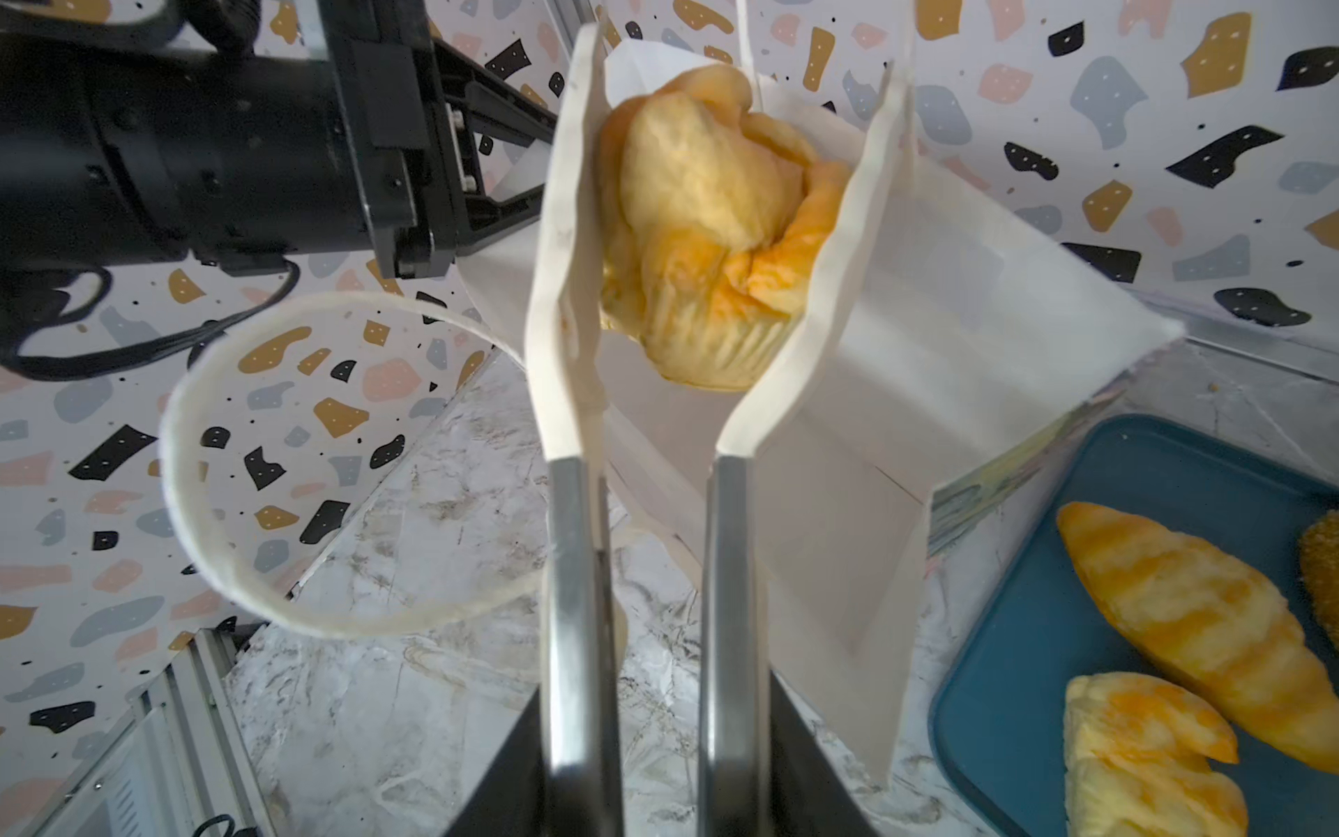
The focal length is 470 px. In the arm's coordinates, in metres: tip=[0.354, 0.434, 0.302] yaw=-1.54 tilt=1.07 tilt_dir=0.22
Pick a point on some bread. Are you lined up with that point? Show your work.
Bread: pixel (710, 217)
Spot straight below the gripper: (653, 682)
Gap right in the image: about 0.025 m
Gap up in the image: about 0.079 m
Image right, in the arm's axes = (cos(yaw), sin(yaw)) = (cos(-1.54), sin(-1.54)) = (0.031, -1.000)
Image up, in the arm's axes = (-sin(yaw), cos(yaw)) = (1.000, 0.031)
Move = gap right * image right + gap up * image up = 0.025 * (0.031, -1.000) + 0.079 * (1.000, 0.031) = (0.080, -0.023) m
Goal = tip + move = (0.354, 0.434) + (0.080, -0.023) = (0.434, 0.411) m
Length of the move = sqrt(0.080^2 + (-0.023)^2) = 0.083 m
Lined up (within 0.02 m)? 0.083 >= 0.02, so no
